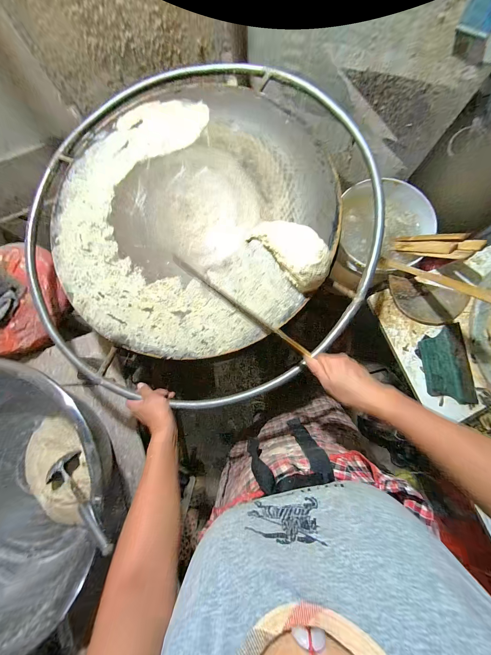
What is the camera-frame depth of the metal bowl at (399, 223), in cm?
72.0
